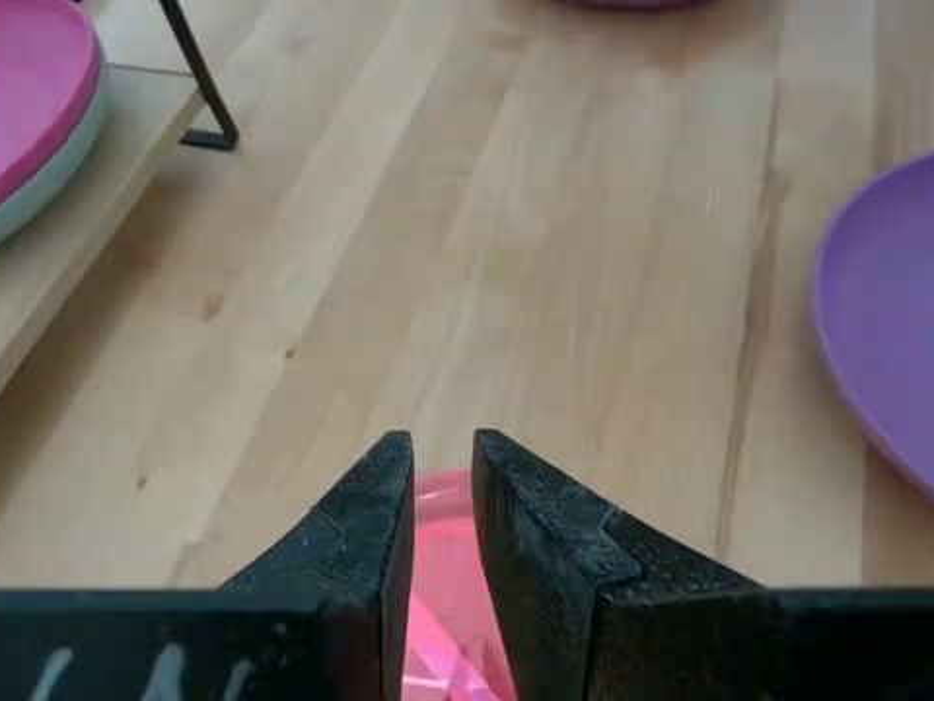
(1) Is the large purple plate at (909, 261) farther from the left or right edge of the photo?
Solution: Left
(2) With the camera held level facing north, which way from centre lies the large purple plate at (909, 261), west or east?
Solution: East
